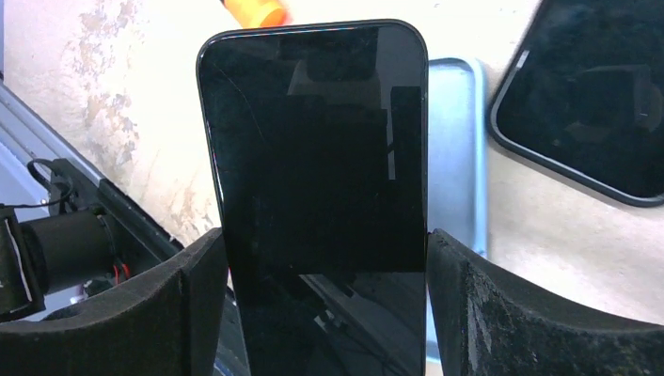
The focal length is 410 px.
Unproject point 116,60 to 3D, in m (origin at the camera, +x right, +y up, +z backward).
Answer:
(-0.176, 0.104, -0.332)

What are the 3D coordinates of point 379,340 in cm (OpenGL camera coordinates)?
(1.8, -5.8, -15.3)

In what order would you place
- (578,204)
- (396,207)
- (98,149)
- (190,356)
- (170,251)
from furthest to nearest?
(98,149), (170,251), (578,204), (396,207), (190,356)

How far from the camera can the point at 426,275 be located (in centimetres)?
14.6

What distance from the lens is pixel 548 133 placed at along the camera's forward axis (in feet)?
0.53

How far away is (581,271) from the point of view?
17.2cm

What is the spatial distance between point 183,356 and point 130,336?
0.03 meters

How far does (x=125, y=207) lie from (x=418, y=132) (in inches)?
12.12

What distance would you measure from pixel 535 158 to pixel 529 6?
0.206 feet

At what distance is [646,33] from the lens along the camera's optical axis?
140 millimetres

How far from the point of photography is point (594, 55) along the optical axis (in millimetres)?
149

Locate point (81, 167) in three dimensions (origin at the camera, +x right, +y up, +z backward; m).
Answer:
(-0.239, 0.019, -0.388)

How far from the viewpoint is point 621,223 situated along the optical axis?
0.529 ft

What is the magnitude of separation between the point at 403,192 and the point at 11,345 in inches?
4.26

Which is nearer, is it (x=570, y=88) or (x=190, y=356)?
(x=190, y=356)

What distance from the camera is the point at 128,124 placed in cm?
33.7

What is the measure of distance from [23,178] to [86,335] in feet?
1.66

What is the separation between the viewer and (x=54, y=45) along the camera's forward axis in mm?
383

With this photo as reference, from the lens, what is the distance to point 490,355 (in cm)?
8.8

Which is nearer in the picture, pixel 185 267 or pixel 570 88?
pixel 185 267

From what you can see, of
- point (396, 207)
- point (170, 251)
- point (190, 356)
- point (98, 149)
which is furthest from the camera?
point (98, 149)

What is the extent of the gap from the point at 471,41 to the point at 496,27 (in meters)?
0.01

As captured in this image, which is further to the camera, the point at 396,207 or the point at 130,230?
the point at 130,230
